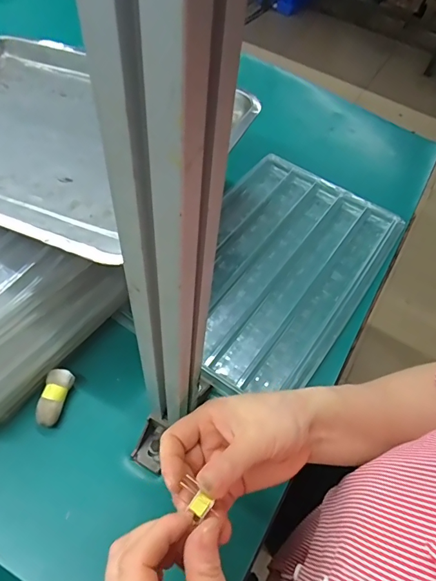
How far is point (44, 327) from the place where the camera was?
1.211 ft

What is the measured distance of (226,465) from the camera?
24.8 cm

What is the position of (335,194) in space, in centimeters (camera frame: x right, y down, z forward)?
(15.8, -12.9, 55.4)

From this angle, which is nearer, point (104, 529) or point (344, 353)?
point (104, 529)

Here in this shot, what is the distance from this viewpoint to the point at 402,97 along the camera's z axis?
82.17 inches

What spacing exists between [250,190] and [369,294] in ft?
0.675

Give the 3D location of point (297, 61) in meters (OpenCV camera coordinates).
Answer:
(0.419, -1.216, 2.195)

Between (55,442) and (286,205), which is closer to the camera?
(55,442)

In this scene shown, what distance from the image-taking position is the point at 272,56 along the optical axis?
2229 mm

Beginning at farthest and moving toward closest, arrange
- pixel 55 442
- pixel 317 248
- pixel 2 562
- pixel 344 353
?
pixel 317 248 > pixel 344 353 > pixel 55 442 > pixel 2 562

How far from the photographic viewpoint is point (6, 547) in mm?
328

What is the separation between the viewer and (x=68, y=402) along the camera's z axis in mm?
391

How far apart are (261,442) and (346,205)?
0.388 metres

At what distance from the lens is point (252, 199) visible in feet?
1.802

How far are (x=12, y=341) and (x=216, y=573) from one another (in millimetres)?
246

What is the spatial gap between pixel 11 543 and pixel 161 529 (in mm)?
191

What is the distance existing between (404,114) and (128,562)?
2.377 m

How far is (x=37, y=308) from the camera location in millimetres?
361

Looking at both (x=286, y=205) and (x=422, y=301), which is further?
(x=422, y=301)

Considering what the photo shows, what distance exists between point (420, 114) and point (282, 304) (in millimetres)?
2087

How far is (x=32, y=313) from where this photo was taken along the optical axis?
0.359 meters

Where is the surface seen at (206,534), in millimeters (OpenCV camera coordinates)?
(-6, 128, 217)

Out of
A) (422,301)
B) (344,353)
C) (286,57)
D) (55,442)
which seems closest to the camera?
(55,442)
